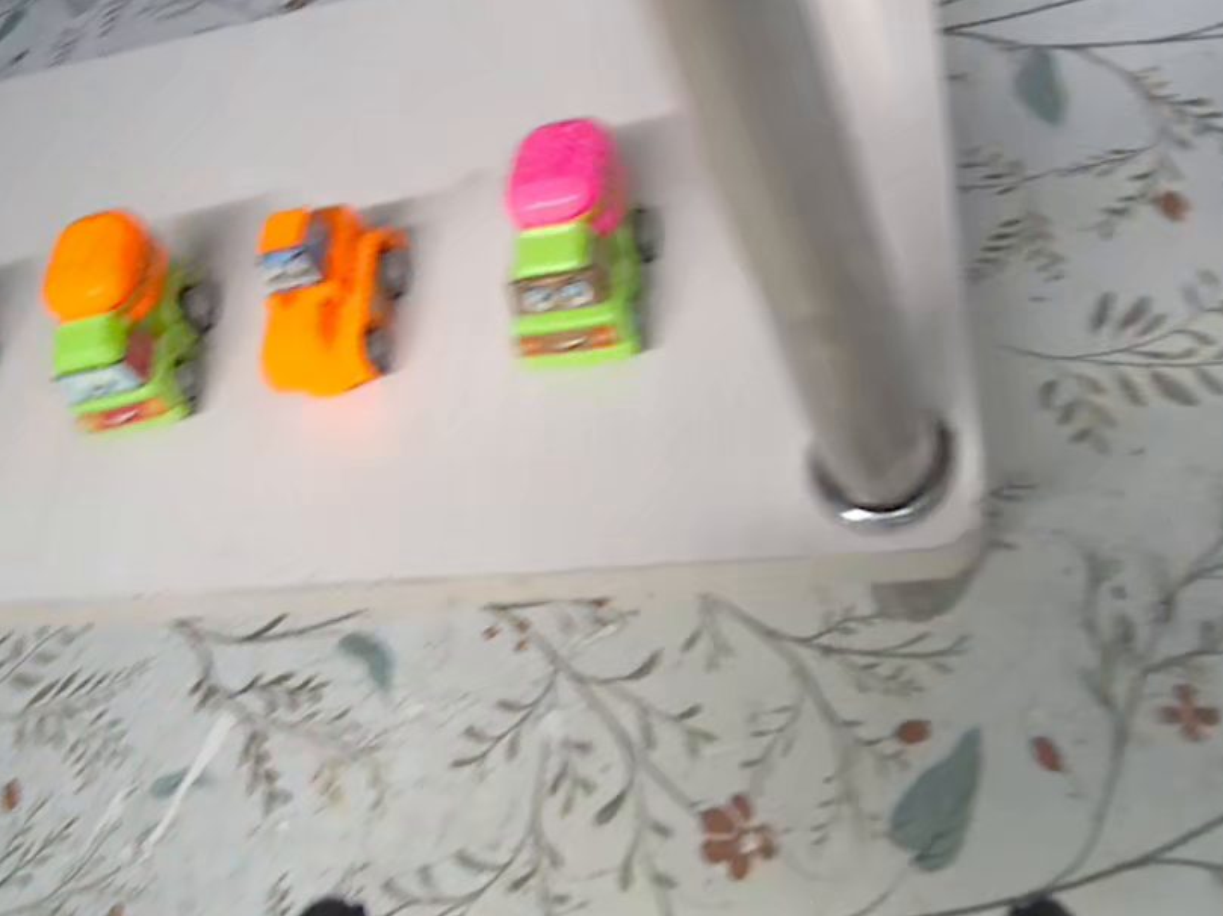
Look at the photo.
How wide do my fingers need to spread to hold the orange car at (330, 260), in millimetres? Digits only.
31

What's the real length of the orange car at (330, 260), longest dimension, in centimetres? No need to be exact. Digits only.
5

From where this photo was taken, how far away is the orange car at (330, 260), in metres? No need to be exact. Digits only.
0.26

